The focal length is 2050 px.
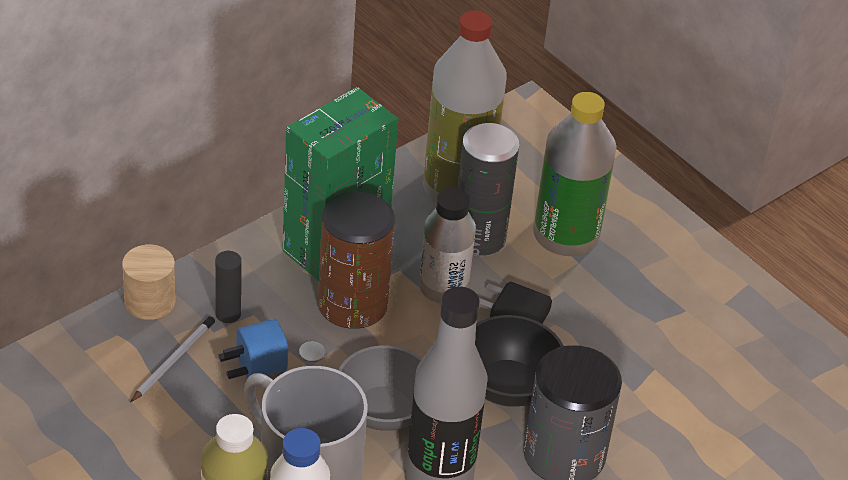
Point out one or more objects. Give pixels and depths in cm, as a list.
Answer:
- bowl [385, 384]: 186.5 cm

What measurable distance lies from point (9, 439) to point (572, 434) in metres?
0.493

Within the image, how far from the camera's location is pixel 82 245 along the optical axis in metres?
2.363

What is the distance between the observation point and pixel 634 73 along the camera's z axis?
339.6 centimetres

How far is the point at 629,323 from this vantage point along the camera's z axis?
6.386 feet

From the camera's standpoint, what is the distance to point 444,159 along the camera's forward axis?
1.998m

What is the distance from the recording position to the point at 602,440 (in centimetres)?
177.0

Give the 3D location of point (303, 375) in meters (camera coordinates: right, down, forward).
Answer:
(-0.103, 0.116, 1.757)

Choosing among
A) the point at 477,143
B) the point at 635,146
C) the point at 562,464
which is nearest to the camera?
the point at 562,464

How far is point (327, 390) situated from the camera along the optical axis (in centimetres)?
177.2

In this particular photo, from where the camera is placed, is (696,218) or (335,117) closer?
(335,117)

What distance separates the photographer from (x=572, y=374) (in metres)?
1.749

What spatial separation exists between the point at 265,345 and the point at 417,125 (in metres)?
1.602

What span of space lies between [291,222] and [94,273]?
0.538 metres

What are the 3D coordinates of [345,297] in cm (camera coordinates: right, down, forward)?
(-7.2, 5.3, 188.3)

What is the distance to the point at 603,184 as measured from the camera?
1948mm

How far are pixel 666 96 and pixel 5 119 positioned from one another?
1466mm

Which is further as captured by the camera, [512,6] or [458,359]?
[512,6]
